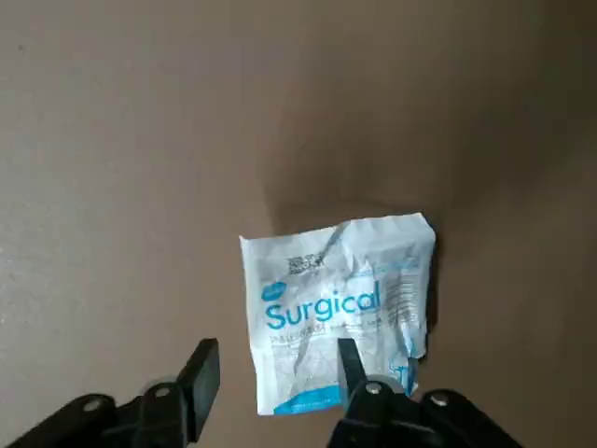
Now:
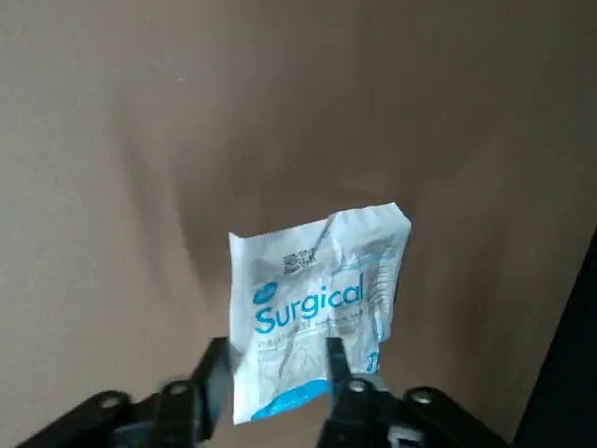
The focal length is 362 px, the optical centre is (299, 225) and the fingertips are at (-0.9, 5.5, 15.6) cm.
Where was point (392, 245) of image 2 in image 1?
[413, 254]
